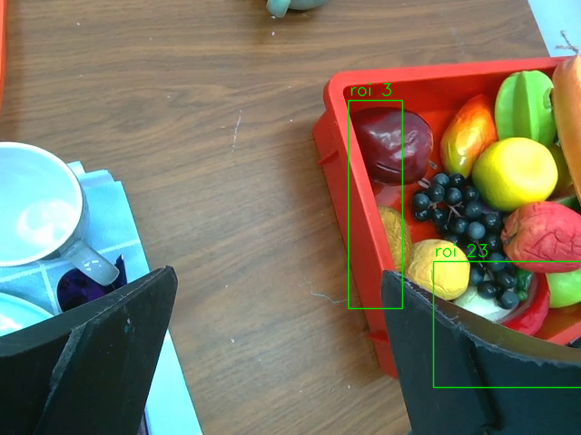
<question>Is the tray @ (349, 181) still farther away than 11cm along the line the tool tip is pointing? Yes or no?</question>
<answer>Yes.</answer>
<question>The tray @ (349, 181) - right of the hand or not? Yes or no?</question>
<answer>Yes.</answer>
